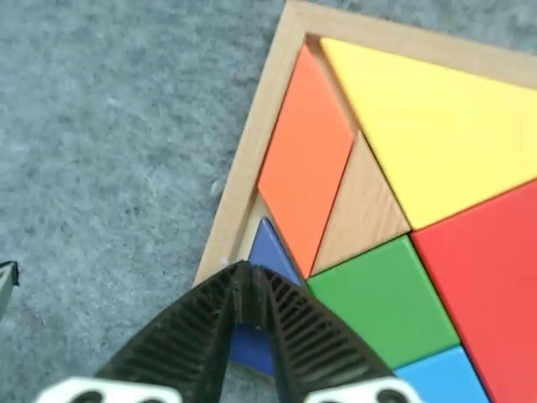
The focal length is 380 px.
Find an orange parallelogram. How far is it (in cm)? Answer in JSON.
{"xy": [306, 160], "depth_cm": 12.4}
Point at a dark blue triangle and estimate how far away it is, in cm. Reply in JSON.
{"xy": [270, 247], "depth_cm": 12.8}
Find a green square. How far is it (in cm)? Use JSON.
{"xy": [382, 303], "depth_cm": 11.6}
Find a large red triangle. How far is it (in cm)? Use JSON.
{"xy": [487, 278], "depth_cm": 11.0}
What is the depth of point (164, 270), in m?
0.144
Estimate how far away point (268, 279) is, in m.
0.115
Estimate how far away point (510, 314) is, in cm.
10.9
